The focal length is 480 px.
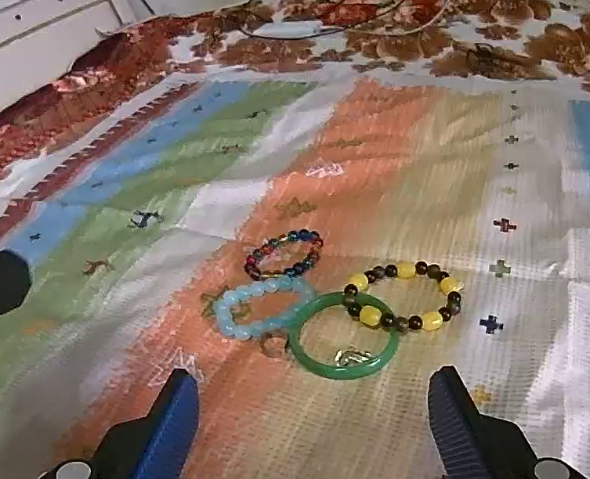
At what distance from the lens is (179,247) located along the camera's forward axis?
0.42 m

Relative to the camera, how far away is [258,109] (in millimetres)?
671

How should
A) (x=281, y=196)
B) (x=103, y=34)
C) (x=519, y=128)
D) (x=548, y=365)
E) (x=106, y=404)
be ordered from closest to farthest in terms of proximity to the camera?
1. (x=548, y=365)
2. (x=106, y=404)
3. (x=281, y=196)
4. (x=519, y=128)
5. (x=103, y=34)

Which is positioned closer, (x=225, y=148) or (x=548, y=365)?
(x=548, y=365)

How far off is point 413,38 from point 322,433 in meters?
0.77

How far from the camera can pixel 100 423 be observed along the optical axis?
10.76 inches

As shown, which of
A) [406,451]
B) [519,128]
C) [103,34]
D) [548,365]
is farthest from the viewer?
[103,34]

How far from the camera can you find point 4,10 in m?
0.92

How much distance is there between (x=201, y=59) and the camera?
942mm

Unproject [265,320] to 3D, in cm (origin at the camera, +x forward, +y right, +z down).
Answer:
(33.5, -2.1, 5.7)

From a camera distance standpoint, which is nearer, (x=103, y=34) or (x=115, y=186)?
(x=115, y=186)

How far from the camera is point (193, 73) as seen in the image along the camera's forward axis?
0.88 meters

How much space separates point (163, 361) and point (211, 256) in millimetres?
118

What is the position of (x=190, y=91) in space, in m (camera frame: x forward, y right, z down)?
(0.800, -0.184, -0.259)

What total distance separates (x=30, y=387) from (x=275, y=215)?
262 mm

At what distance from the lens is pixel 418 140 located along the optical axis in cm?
53.2

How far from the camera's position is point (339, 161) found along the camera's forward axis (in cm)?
51.0

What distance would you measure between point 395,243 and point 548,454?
0.21 meters

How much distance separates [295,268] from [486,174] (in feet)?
0.73

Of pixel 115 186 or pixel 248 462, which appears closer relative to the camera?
pixel 248 462

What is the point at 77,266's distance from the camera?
422 mm

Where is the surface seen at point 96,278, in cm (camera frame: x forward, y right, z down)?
(40.1, -17.6, 3.3)

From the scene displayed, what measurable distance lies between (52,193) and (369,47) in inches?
23.57
